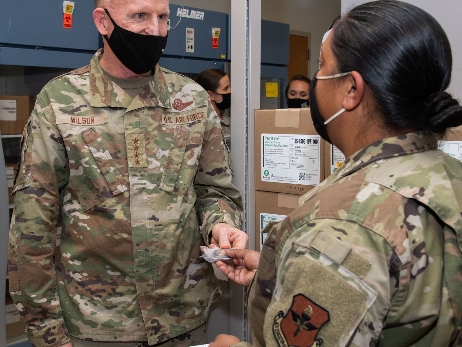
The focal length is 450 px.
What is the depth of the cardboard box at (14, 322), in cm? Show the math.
Edge pixels: (11, 301), (12, 337)
Physical span ≈ 21.6 cm
Span in pixels = √((12 - 11)² + (337 - 301)²) = 36 px
Depth = focal length · physical span / span in pixels = 450 · 21.6 / 36 = 270.0 cm
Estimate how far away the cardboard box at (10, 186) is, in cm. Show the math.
Edge pixels: (13, 164), (9, 203)
Physical span ≈ 22.4 cm
Span in pixels = √((13 - 9)² + (203 - 164)²) = 39 px
Depth = focal length · physical span / span in pixels = 450 · 22.4 / 39 = 258.5 cm
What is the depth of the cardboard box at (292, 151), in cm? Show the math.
Edge pixels: (291, 108), (291, 193)
Physical span ≈ 29.8 cm
Span in pixels = 193 - 108 = 85 px
Depth = focal length · physical span / span in pixels = 450 · 29.8 / 85 = 157.8 cm
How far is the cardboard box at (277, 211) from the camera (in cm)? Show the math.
Edge pixels: (259, 190), (259, 250)
Physical span ≈ 21.8 cm
Span in pixels = 250 - 190 = 60 px
Depth = focal length · physical span / span in pixels = 450 · 21.8 / 60 = 163.5 cm
